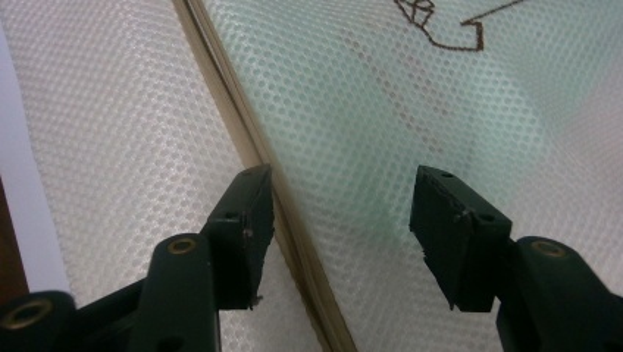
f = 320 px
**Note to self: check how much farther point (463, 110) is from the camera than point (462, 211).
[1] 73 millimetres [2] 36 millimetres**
1

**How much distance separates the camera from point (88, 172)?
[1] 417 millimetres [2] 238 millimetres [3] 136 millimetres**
3

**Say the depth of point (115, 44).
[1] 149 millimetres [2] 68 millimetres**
1

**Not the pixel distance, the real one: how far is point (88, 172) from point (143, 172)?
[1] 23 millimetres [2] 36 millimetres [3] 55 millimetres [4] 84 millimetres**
2

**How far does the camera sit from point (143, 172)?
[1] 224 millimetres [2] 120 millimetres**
2

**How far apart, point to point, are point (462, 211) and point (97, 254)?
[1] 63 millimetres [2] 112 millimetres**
2

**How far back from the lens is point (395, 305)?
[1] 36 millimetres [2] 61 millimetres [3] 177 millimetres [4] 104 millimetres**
4

